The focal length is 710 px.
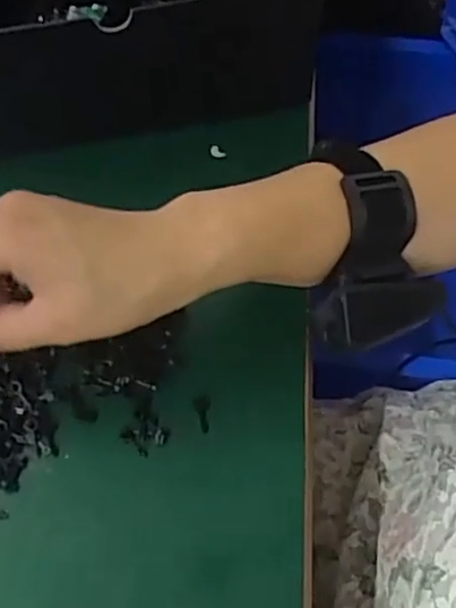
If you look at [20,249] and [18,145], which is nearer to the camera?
[20,249]

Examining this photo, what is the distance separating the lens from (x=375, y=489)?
1.426 ft

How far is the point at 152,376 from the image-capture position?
355mm

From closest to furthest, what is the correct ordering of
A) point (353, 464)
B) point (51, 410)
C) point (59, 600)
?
1. point (59, 600)
2. point (51, 410)
3. point (353, 464)

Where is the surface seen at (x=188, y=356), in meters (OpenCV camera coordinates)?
(-0.020, 0.027, 0.358)

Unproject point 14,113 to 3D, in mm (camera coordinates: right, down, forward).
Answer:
(-120, -106, 401)

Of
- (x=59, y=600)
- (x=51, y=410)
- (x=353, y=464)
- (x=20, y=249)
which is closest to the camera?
(x=20, y=249)

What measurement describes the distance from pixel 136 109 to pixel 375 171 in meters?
0.160

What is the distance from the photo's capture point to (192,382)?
35.3 cm

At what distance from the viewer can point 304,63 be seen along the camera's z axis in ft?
1.399

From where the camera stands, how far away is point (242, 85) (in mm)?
430

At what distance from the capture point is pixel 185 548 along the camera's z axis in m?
0.323

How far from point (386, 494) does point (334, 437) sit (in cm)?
5.5

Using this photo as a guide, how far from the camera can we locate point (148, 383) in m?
0.354

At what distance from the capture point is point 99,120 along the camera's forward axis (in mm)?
422

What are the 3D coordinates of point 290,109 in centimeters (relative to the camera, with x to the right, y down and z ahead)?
(4.0, -12.4, 45.6)

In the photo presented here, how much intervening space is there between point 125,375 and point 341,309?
11.3 centimetres

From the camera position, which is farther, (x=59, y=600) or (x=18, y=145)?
(x=18, y=145)

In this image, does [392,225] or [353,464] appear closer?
[392,225]

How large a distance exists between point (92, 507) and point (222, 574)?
0.067 meters

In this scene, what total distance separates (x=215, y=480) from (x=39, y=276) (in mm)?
125

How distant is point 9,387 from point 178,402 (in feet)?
0.273

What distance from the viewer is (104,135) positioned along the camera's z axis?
432 millimetres
